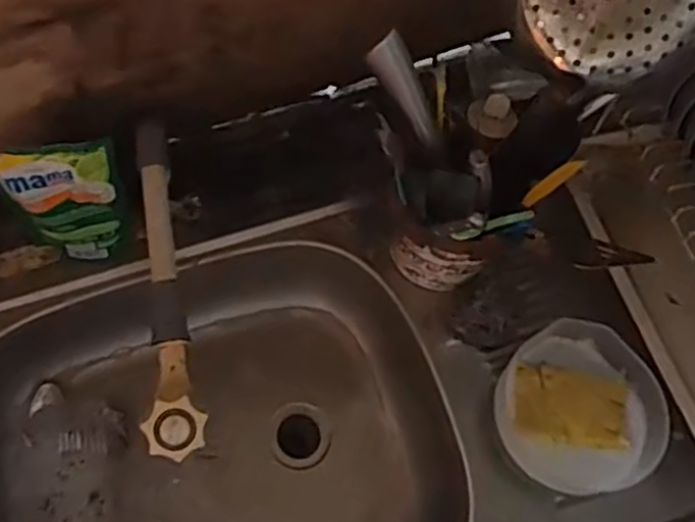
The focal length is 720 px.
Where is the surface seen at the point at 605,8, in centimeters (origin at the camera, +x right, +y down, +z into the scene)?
(18.6, -18.3, 52.9)

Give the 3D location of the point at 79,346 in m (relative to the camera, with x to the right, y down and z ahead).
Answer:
(-0.298, 0.095, 0.794)

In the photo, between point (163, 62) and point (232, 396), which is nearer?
point (163, 62)

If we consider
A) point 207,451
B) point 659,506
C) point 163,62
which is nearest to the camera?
point 163,62

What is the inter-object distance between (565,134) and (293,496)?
46.0 centimetres

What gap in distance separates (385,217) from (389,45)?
0.297 meters

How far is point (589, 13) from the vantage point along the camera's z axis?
532 millimetres

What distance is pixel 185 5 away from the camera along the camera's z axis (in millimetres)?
580

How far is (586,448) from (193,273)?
42.2 cm

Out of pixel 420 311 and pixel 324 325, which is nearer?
pixel 420 311

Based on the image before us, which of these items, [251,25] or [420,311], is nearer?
[251,25]

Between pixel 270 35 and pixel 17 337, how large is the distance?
40.5 cm

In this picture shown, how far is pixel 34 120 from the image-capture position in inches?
25.50

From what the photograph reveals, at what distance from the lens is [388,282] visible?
774mm

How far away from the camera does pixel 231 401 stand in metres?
0.814

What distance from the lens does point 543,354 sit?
29.29 inches

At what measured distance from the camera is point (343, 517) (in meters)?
0.773

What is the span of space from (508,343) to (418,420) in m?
0.137

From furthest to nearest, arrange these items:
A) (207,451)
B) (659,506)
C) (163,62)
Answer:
(207,451), (659,506), (163,62)

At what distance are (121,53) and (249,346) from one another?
0.373 m

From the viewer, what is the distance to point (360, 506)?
775 millimetres

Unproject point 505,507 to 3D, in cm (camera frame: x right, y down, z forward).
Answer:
(15.2, 23.8, 73.4)

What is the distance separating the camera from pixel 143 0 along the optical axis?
54.7cm
